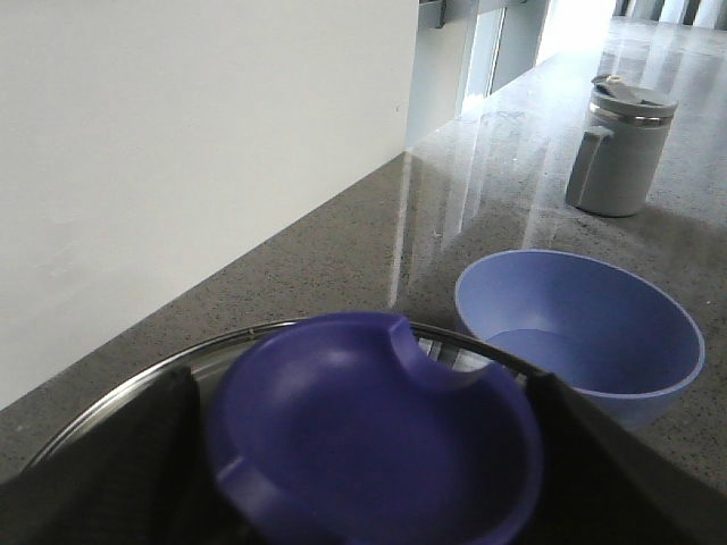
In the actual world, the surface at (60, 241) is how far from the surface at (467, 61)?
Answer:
Approximately 151.5 centimeters.
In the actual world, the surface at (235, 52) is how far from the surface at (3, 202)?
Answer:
Approximately 19.6 centimeters.
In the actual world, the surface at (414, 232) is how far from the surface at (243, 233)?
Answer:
Approximately 17.0 centimeters.
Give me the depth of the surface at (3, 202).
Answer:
Approximately 30.2 centimeters.
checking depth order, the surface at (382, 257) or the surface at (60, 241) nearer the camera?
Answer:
The surface at (60, 241).
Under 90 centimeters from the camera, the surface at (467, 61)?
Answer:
No.
